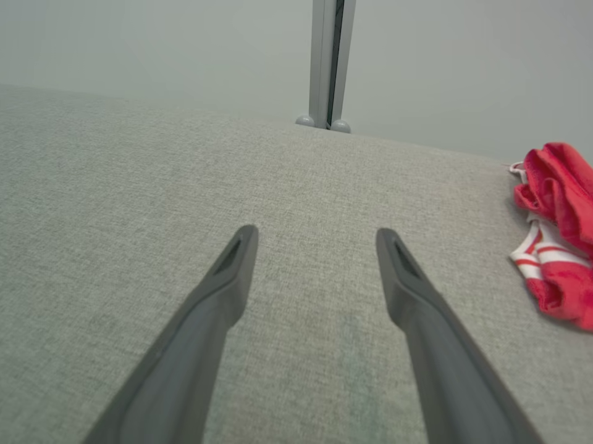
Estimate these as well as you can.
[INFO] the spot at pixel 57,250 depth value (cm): 16.3
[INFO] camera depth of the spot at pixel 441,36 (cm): 42.9
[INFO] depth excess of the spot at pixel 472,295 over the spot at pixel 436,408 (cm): 8.5
